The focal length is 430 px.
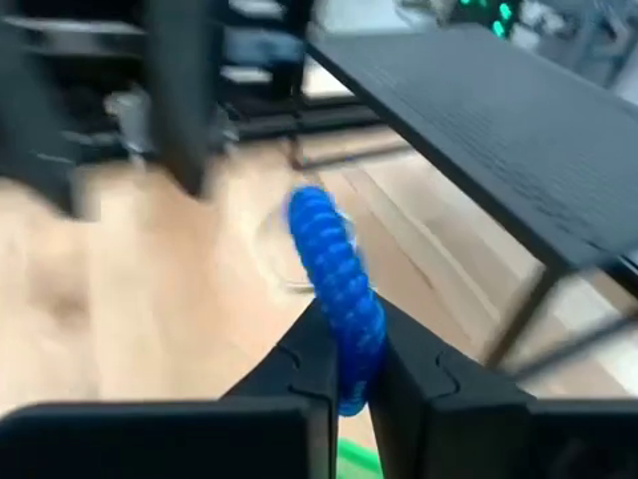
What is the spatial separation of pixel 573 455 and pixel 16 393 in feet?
1.131

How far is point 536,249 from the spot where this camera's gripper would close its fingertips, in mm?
158

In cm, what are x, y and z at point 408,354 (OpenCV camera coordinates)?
(1.5, 1.9, 7.3)

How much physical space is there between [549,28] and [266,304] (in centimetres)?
337.7

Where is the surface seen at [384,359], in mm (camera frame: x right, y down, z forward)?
(12, 22, 79)

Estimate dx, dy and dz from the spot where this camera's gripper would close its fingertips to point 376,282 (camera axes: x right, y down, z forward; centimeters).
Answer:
(4.4, 2.1, 28.5)

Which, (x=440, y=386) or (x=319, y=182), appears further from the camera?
(x=319, y=182)

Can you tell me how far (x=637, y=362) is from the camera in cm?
36.3

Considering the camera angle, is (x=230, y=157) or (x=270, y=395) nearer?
(x=270, y=395)

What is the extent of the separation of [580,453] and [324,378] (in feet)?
0.114

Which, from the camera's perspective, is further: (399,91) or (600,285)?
(600,285)

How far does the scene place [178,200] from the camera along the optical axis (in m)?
0.445

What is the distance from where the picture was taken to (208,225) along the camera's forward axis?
0.422 m

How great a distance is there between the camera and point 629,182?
0.272 m

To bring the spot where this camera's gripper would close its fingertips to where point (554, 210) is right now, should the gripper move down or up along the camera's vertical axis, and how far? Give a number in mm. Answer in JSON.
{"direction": "up", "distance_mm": 34}

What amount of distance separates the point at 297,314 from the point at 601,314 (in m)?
0.279

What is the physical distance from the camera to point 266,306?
361mm

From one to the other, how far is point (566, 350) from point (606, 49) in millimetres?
3588

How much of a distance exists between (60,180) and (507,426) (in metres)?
0.118

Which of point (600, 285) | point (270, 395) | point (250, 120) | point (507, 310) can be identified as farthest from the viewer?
point (250, 120)

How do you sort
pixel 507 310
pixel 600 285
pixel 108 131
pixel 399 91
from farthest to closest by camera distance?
pixel 108 131 > pixel 600 285 > pixel 507 310 > pixel 399 91

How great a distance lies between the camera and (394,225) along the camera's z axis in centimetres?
45.5

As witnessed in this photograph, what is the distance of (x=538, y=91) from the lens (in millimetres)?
365

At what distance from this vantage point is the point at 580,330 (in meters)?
0.381

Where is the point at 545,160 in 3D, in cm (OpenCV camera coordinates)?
(14.7, -5.1, 28.2)

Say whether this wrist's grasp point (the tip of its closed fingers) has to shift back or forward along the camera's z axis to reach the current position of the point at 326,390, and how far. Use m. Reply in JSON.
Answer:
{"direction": "back", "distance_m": 0.049}

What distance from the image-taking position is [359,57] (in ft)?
1.246
